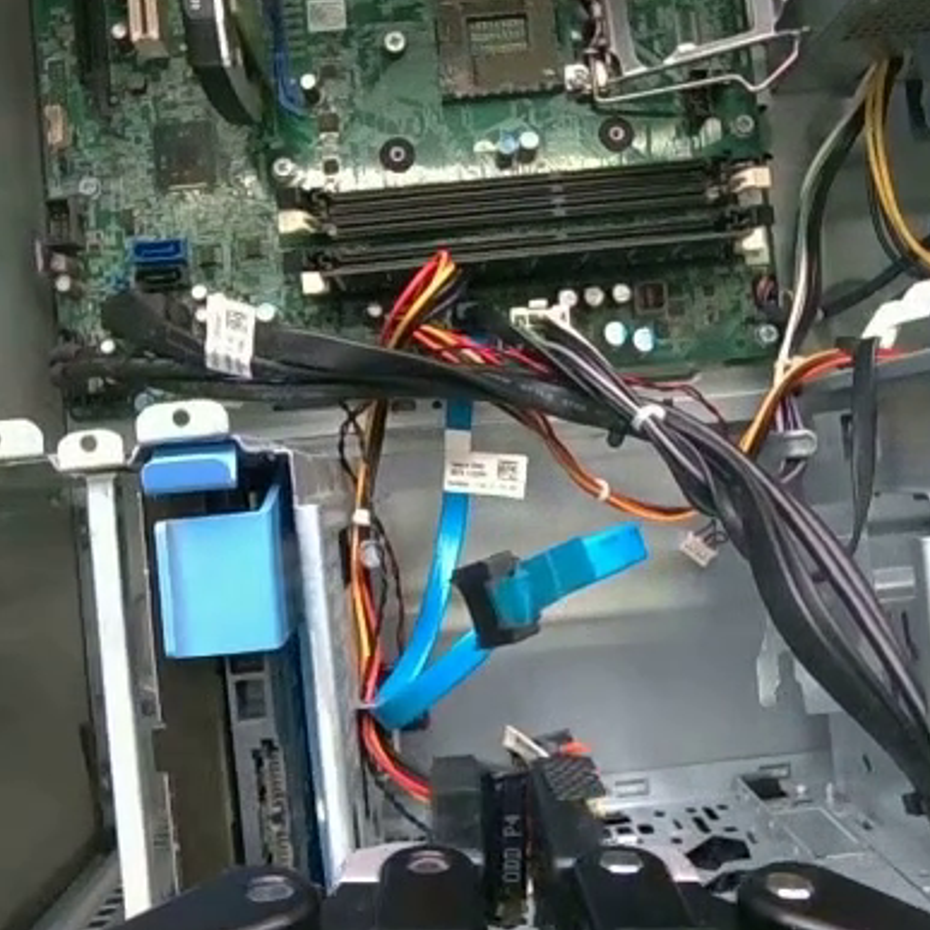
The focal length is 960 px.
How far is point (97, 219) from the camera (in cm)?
32.3
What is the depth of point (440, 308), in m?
0.26
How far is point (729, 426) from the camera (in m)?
0.33
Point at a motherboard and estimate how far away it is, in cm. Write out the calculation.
Pixel: (332, 66)
Opposite edges: (42, 110), (760, 110)
Span in the image = 760 - 42 = 718 px
Physical span ≈ 24.4 cm
Depth = focal length × physical span / span in the image = 960 × 24.4 / 718 = 32.6 cm
